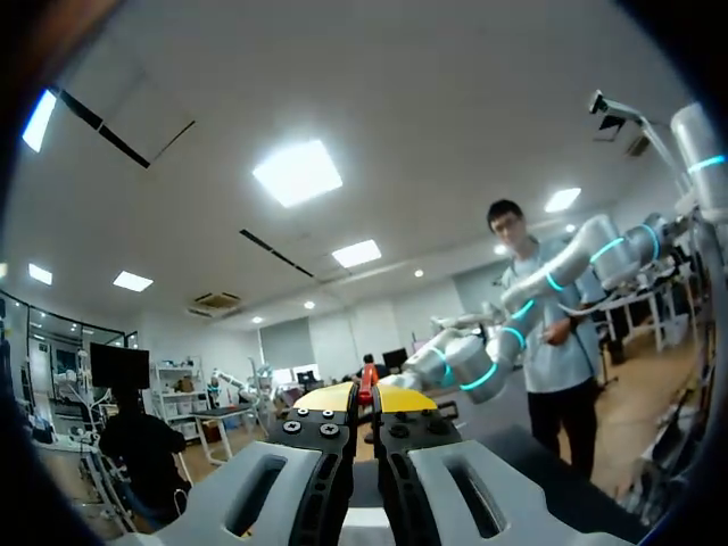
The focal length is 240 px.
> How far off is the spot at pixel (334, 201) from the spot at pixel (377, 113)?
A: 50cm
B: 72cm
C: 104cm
C
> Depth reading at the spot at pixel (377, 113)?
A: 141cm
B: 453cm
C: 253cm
A
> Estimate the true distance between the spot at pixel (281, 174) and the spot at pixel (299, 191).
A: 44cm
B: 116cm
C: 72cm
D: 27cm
D
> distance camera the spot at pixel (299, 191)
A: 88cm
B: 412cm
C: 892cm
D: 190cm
D
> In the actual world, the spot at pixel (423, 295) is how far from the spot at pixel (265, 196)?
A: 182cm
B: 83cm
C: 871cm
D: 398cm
D
